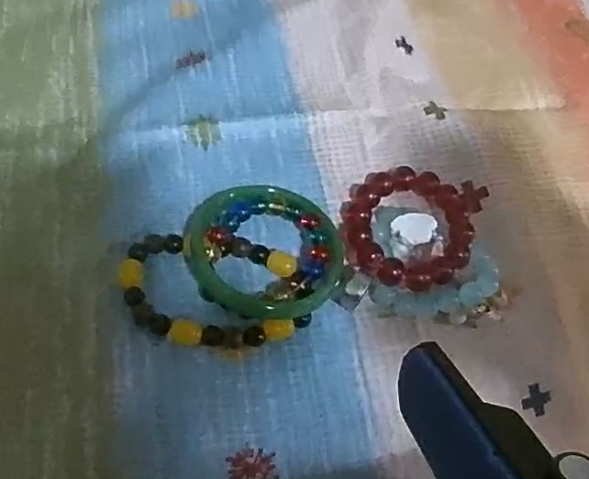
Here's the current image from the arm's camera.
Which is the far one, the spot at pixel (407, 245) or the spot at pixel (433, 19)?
spot at pixel (433, 19)
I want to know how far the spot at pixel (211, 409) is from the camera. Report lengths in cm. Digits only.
22.8
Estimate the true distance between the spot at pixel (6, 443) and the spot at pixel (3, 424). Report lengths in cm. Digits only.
0.9
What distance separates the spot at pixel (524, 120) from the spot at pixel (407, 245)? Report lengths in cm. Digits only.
13.5
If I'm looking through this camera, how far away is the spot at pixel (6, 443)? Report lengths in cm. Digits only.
20.0
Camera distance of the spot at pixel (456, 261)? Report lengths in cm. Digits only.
26.4
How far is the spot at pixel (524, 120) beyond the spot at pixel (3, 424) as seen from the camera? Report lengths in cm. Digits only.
13.1
